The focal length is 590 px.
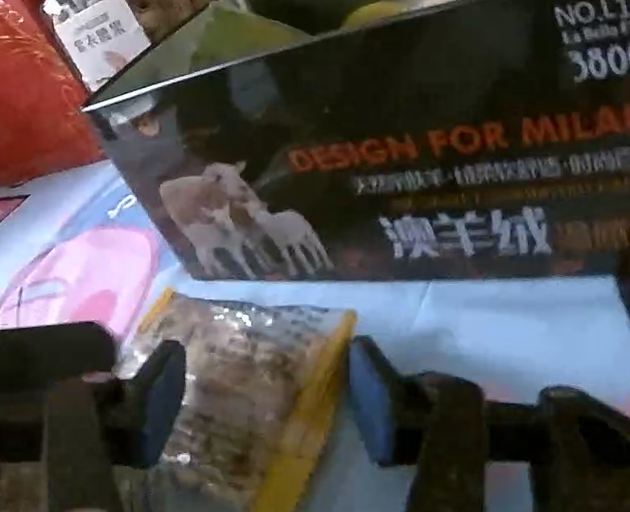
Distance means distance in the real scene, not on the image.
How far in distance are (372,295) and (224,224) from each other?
0.189 ft

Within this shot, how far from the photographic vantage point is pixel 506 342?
15.5 centimetres

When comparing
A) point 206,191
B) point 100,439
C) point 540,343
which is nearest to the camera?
point 100,439

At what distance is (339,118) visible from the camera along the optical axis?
0.510ft

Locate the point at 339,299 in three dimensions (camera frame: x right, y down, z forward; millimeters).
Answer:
(8, 14, 197)

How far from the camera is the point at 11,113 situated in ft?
1.358

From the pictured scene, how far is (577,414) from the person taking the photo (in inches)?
3.26

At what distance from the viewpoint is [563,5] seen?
110 mm

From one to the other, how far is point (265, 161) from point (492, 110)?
0.072 meters

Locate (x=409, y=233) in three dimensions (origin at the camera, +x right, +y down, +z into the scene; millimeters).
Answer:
(28, -6, 175)

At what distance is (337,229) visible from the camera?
0.186 metres

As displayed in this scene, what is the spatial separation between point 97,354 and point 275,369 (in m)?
0.050

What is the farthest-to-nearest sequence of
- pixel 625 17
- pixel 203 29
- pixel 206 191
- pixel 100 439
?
pixel 203 29
pixel 206 191
pixel 625 17
pixel 100 439

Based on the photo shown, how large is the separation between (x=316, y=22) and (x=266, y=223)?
12.7 centimetres

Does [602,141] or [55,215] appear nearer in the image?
[602,141]

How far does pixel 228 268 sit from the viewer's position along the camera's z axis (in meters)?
0.225

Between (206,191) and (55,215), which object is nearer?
(206,191)

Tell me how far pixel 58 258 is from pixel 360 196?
0.216 meters

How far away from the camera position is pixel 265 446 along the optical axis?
0.426ft

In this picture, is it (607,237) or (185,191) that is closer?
(607,237)

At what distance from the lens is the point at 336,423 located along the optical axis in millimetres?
141

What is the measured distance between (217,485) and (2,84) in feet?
1.262

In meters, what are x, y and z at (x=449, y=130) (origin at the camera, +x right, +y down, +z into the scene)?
(0.034, -0.031, 0.144)
